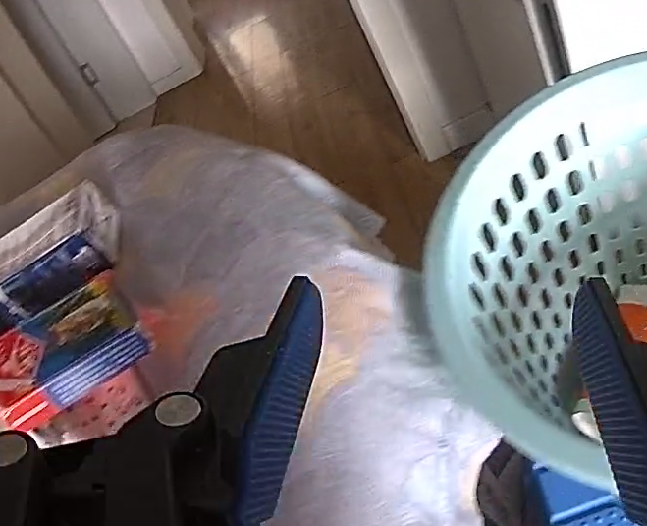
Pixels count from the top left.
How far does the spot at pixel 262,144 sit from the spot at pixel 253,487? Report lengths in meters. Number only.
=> 1.857
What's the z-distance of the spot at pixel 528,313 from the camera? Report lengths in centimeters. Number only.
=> 37.4
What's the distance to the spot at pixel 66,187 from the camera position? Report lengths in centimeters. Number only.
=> 48.8
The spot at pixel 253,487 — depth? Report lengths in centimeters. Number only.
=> 8.3
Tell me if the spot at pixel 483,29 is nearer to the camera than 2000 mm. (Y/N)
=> Y.
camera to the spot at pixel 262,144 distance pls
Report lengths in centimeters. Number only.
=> 188.6
